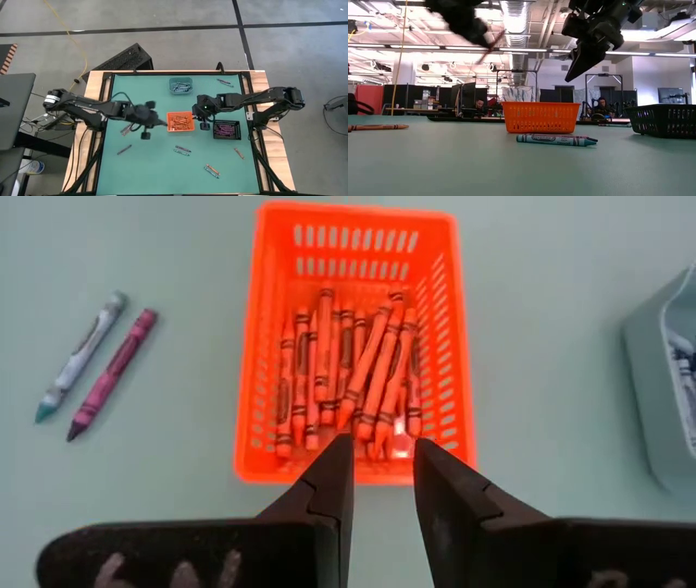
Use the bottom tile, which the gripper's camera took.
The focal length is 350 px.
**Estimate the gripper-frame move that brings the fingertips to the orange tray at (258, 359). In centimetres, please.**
Left by 6 centimetres, then up by 1 centimetre, then forward by 8 centimetres.

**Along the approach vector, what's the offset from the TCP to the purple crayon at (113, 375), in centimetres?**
~11 centimetres.

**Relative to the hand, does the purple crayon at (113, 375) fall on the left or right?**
Left.

